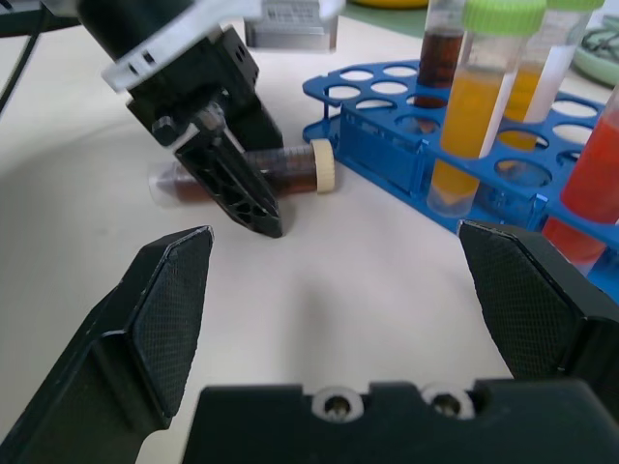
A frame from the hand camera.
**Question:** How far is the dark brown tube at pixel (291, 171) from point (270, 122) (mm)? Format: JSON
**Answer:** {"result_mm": 35}

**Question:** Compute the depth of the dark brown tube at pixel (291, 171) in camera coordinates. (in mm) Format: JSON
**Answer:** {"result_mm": 239}

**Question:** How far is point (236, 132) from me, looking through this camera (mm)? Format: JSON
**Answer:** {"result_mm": 239}

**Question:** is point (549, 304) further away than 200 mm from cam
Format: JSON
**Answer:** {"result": false}

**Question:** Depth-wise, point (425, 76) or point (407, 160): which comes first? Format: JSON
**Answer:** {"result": "point (407, 160)"}

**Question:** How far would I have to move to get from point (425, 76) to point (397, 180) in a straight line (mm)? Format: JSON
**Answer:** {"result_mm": 92}

